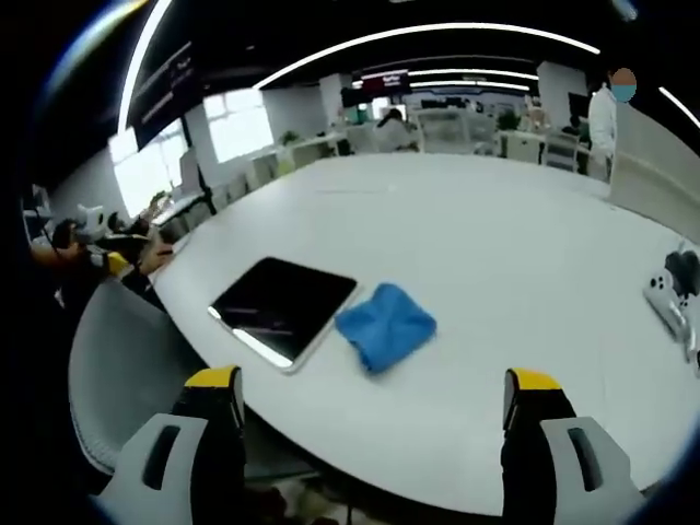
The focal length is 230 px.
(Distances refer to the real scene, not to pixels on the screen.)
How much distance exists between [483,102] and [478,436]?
244.35 inches

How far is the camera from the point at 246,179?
14.784 ft

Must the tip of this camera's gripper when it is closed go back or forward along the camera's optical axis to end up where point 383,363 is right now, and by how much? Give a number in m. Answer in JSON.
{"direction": "forward", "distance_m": 0.076}

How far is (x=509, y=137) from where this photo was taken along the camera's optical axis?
6.861ft

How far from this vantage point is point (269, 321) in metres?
0.293

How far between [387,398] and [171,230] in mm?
3489

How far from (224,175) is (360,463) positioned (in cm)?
547.1

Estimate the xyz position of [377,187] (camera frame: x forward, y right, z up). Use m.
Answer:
(0.683, 0.046, 0.248)

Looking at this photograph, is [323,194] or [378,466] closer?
[378,466]

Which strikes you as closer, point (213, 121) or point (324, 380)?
point (324, 380)

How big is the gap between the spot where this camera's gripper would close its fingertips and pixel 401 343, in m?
0.107

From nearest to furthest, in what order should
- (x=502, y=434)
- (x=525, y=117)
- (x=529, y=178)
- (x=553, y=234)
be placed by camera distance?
(x=502, y=434), (x=553, y=234), (x=529, y=178), (x=525, y=117)

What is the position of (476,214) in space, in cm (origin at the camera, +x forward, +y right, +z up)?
(44.4, 24.2, 11.3)

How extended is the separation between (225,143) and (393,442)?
18.594ft

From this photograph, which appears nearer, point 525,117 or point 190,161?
point 190,161

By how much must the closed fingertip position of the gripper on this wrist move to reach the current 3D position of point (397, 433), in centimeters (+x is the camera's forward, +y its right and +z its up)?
(3.4, 1.9, -8.9)

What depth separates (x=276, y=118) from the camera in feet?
15.381

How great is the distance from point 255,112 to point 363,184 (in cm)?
558.2

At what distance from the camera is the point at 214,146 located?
12.310 feet

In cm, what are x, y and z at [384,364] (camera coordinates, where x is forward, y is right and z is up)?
(20.5, 2.0, -9.2)

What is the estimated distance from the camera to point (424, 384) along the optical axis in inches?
7.76

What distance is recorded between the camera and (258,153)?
15.238ft

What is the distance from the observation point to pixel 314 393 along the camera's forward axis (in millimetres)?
207

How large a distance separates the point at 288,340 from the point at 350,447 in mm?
149

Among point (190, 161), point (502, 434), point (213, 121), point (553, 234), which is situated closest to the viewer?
point (502, 434)

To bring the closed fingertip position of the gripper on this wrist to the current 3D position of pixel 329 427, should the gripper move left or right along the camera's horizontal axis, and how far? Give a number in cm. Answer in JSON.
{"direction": "left", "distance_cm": 4.2}

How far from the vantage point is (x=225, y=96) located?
351.4cm
